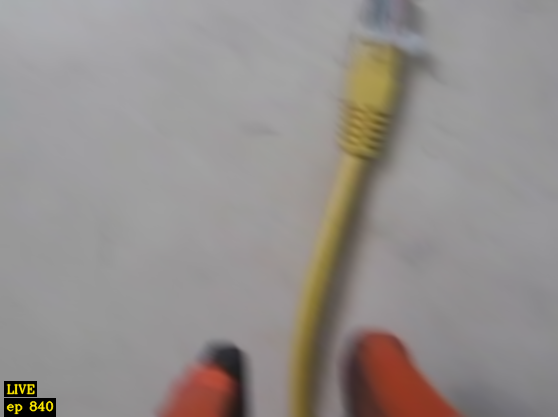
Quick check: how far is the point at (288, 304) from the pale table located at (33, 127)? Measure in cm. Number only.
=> 8.0
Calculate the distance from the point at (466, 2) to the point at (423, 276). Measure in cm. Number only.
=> 6.9
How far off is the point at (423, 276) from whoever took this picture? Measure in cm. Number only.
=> 16.6
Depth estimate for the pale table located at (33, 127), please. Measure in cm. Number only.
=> 17.1
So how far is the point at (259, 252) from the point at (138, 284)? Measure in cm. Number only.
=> 3.3
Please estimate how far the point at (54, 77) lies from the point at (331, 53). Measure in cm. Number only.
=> 7.1
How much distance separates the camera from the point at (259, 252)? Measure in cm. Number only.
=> 16.9
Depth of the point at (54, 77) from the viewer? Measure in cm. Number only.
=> 17.0
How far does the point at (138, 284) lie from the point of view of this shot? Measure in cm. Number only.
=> 17.1
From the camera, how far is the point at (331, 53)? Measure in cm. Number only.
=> 16.4
